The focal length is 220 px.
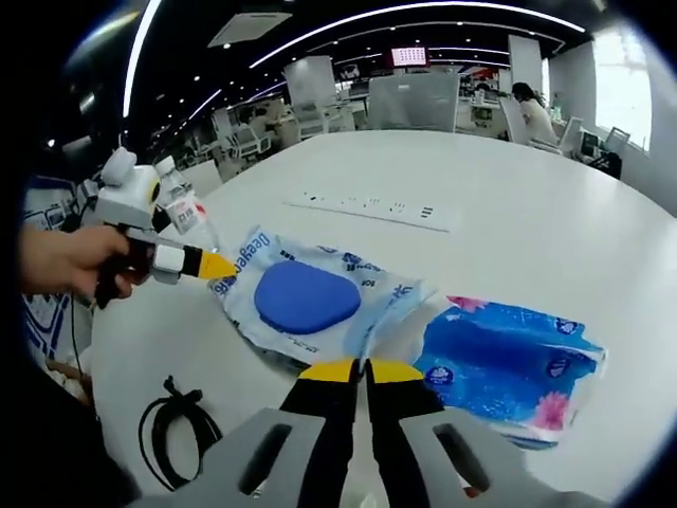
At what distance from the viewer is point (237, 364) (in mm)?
214

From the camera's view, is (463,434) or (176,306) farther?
(176,306)

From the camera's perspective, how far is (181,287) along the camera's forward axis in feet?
1.09

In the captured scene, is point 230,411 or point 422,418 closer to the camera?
point 422,418

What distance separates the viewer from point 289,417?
0.06 metres

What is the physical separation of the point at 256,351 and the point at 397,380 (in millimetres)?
201

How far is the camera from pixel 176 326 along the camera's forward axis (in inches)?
10.24

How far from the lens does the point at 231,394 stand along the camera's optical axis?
0.18 meters

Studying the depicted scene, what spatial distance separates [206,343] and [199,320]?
52mm

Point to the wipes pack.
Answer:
[303, 302]

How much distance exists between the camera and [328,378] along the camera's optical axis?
0.09 m

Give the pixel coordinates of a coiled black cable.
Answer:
(175, 429)

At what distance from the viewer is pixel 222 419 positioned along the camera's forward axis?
0.523 feet

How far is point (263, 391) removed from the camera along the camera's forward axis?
190 millimetres

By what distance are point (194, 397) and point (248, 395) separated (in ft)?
0.22

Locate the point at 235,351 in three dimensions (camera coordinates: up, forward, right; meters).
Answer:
(-0.112, 0.228, -0.147)

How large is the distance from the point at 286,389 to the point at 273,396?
0.62 inches

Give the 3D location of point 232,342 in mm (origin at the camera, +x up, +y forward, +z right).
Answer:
(-105, 239, -156)

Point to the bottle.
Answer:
(185,217)

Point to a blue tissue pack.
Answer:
[508, 365]

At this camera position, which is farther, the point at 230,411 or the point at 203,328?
the point at 203,328
